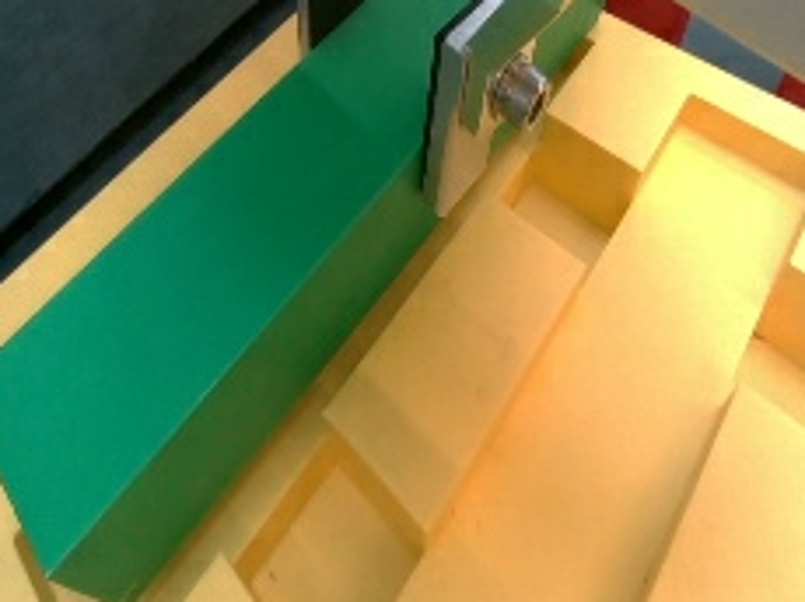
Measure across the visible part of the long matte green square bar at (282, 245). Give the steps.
Actual span ≈ 5.2 cm
Edge pixels: (191, 170), (361, 310)
Apparent span = √((361 - 191)² + (310 - 170)²) = 220 px
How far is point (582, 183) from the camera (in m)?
0.180
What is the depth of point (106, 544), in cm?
9.7
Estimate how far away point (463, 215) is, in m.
0.173
